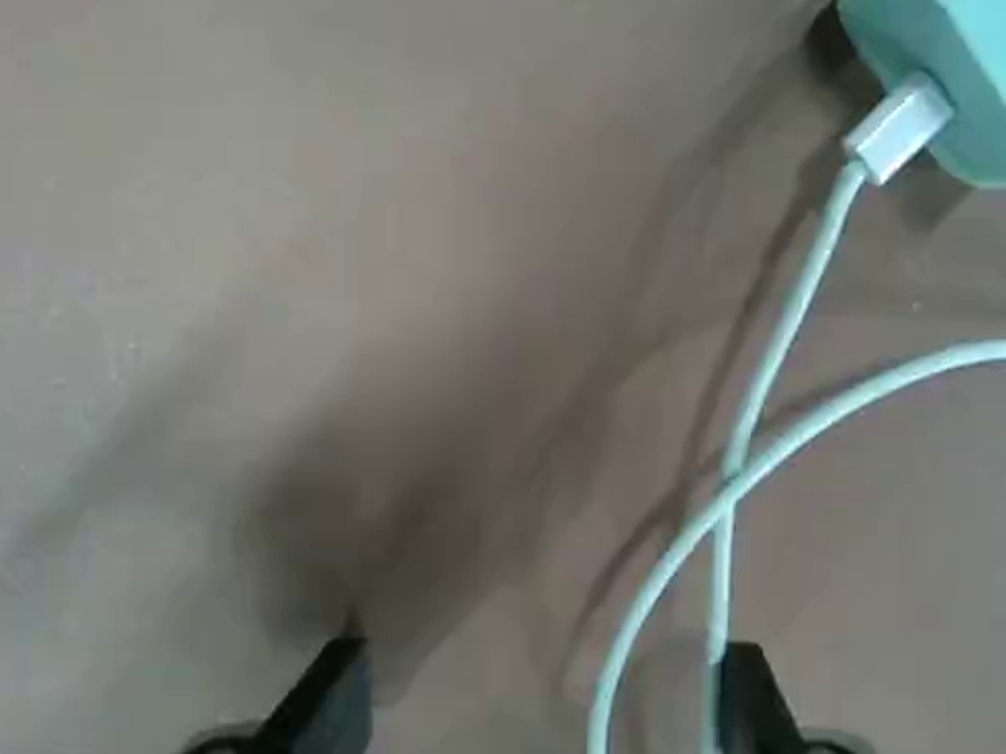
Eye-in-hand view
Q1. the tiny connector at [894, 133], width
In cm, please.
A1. 1.0

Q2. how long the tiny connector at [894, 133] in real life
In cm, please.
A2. 1.7

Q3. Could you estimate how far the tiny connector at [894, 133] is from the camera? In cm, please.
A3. 12.9

